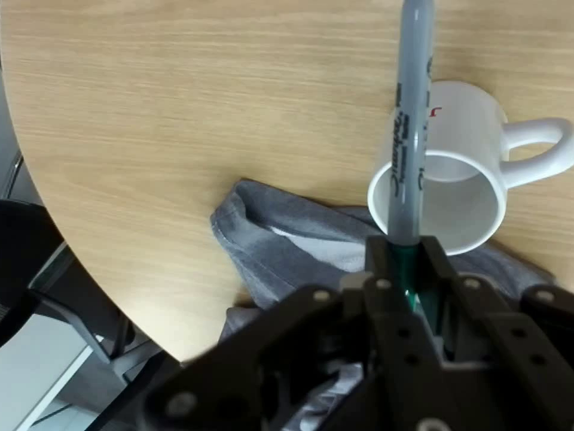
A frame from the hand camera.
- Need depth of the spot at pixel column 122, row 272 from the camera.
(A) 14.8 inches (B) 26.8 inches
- (B)
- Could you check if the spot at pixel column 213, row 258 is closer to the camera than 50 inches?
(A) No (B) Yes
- (B)
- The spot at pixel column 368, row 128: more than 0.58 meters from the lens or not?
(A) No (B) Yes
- (A)
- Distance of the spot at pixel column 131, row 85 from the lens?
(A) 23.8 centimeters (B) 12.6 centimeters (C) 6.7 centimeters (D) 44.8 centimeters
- (D)
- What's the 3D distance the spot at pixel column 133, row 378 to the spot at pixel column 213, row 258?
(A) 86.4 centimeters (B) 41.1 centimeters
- (A)
